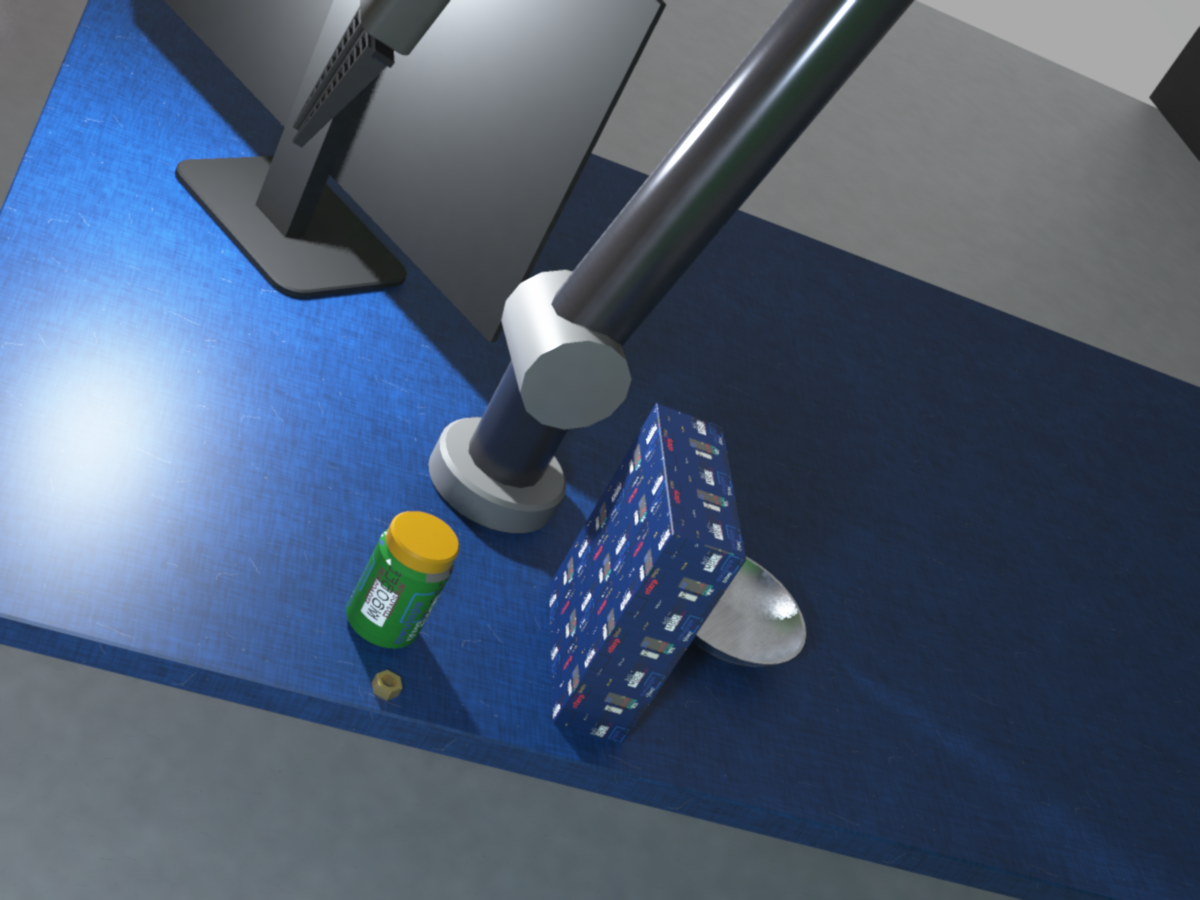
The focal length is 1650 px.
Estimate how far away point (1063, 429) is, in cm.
215.5
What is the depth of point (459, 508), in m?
1.457
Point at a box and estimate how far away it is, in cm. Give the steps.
Position in the image: (643, 574)
Opposite edges: (558, 723), (725, 441)
Size in pixels = √((725 − 558)² + (723 − 441)²) = 328 px
Physical size ≈ 26.0 cm
Distance = focal length × physical size / size in pixels = 1650 × 26.0 / 328 = 130.8 cm
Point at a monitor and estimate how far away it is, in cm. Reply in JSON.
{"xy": [417, 141], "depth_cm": 155.5}
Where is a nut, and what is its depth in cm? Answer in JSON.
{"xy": [387, 680], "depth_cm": 126.1}
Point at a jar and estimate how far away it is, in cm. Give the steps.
Position in the image: (403, 579)
Opposite edges: (372, 642), (434, 517)
Size in pixels = √((434 − 372)² + (642 − 517)²) = 140 px
Physical size ≈ 10.9 cm
Distance = focal length × physical size / size in pixels = 1650 × 10.9 / 140 = 128.5 cm
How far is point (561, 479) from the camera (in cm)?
150.9
